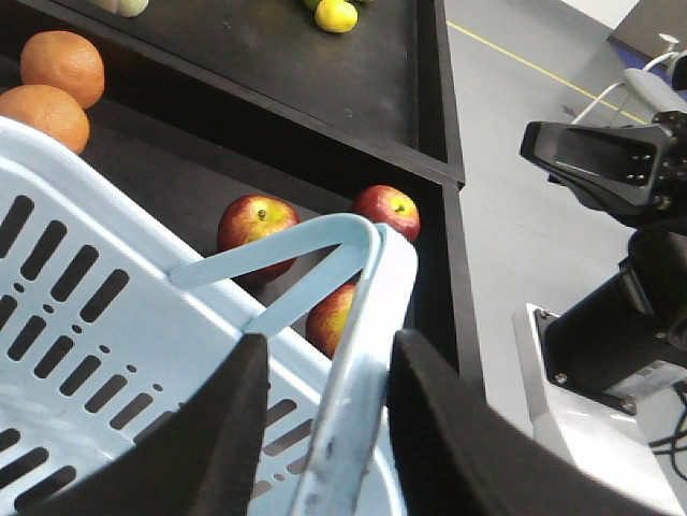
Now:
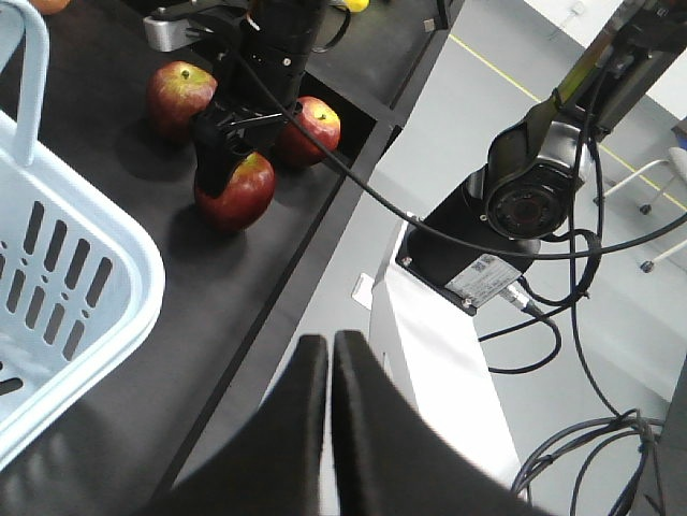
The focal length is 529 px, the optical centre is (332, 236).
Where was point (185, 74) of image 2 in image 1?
[261, 214]
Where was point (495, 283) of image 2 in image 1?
[660, 383]
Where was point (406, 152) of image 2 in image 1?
hidden
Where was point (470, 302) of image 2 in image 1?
[631, 402]
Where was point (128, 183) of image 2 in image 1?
hidden
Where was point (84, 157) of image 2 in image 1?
hidden
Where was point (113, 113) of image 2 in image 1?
hidden
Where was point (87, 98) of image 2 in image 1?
hidden
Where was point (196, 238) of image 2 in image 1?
hidden
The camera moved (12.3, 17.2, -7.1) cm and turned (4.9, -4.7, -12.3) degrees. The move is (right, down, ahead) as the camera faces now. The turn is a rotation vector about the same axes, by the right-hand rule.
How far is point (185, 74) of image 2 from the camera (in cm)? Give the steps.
Match in image 1: (261, 214)
Lens distortion: small
Without the rotation = (261, 214) rotated by (-4.9, 4.7, 12.3) degrees = (306, 249)
Shift in y = 249 − 74 = 175 px
Pixels from centre = 249 − 236 = 13 px
Depth = (focal length × move down − pixels from centre × move ahead) / shift = (529 × 17.2 − 13 × (-7.1)) / 175 = (9098.8 − (-92.3)) / 175 = 9191.1 / 175 = 52.5 cm
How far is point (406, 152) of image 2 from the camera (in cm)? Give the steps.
Match in image 1: hidden, so can't triangulate
Estimated depth ≈ 231.7 cm
